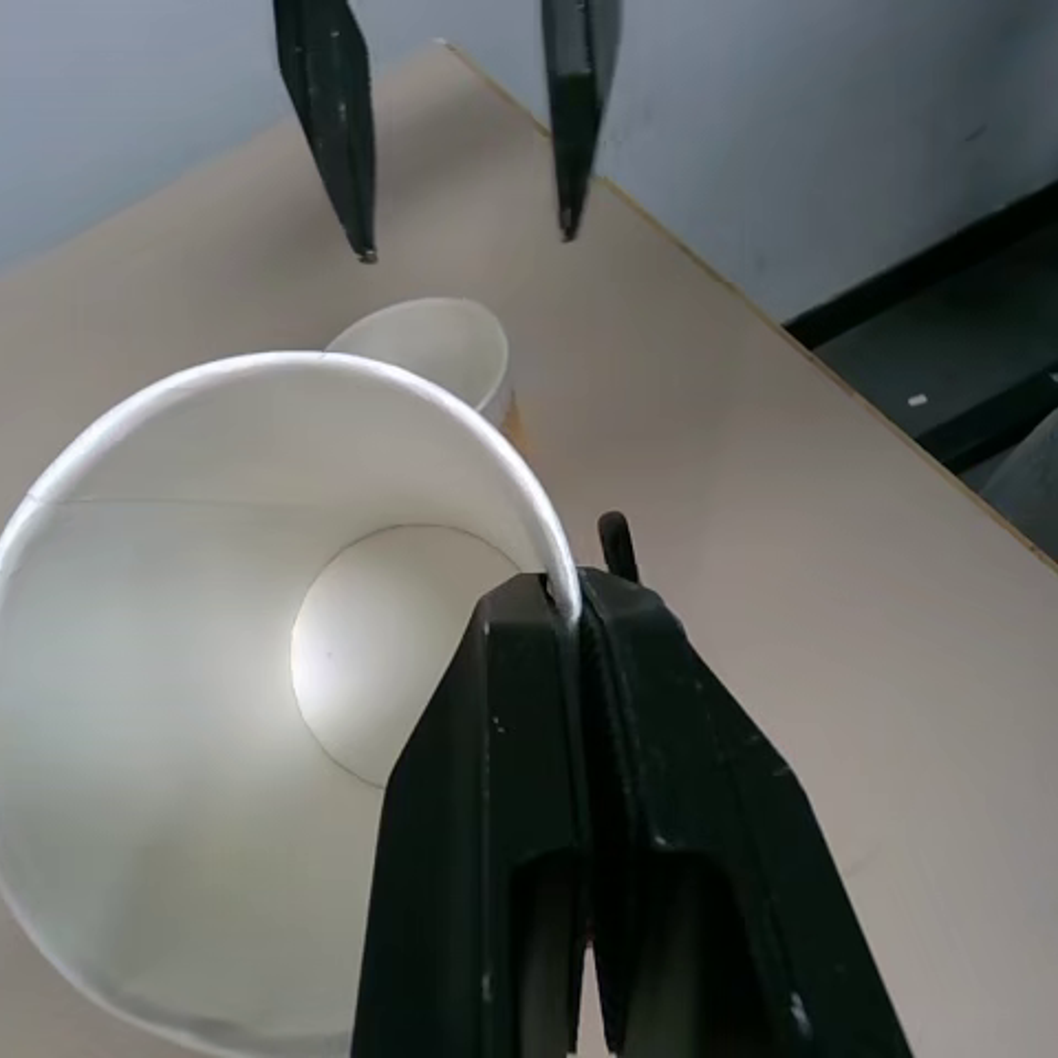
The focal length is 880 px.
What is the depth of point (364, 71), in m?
0.18
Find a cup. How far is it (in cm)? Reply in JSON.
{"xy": [225, 600], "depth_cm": 13.8}
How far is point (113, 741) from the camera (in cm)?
11.2
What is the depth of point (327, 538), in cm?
15.1
